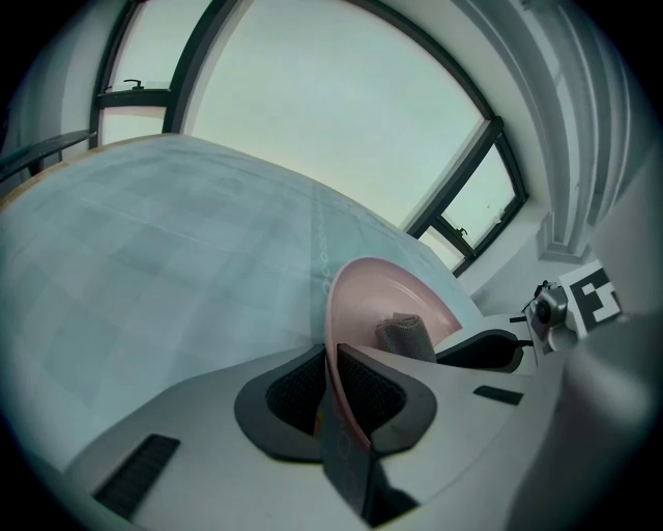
How far is the pink plate at (385, 296) from where the picture was taken? Measure in cm. Just the number.
19.4

please estimate depth for the spot at (391, 169)
Measure in cm. Just the number.
78.0

I'd like the distance from the camera to the spot at (333, 270). Measure in cm. Just the number.
19.9

closest to cam between the spot at (286, 139) and the spot at (408, 178)?
spot at (286, 139)

